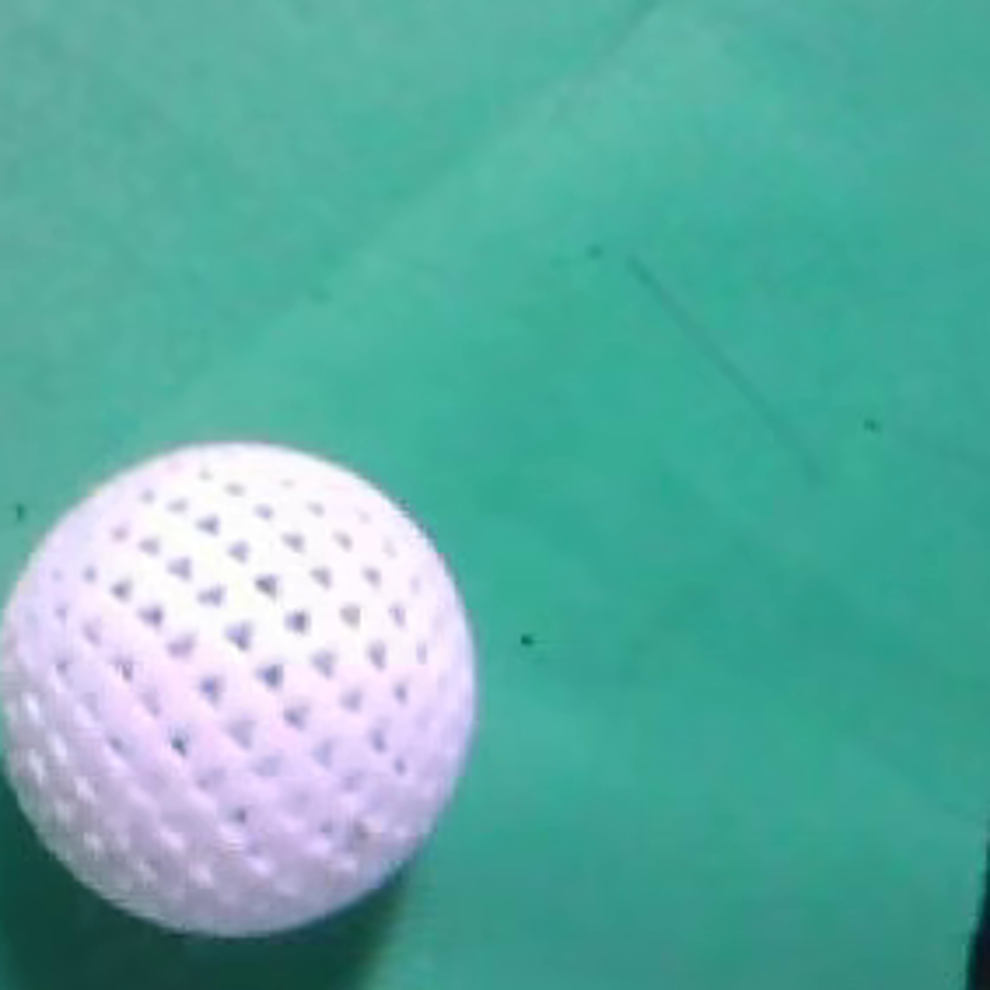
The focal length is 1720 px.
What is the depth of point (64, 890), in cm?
16.4
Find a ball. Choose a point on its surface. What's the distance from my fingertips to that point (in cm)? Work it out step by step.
Where the fingertips would meet: at (469, 891), depth ≈ 12.0 cm
Ball: at (232, 638), depth ≈ 12.4 cm
Forward = object depth - fingertip depth = 12.4 - 12.0 = 0.4 cm
Right of the fingertips ≈ -1.7 cm
Down from the fingertips ≈ -1.7 cm
Total distance = sqrt(forward^2 + right^2 + down^2) = sqrt(0.4^2 + (-1.7)^2 + (-1.7)^2) = 2.4 cm
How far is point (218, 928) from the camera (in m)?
0.131
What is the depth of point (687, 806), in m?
0.171
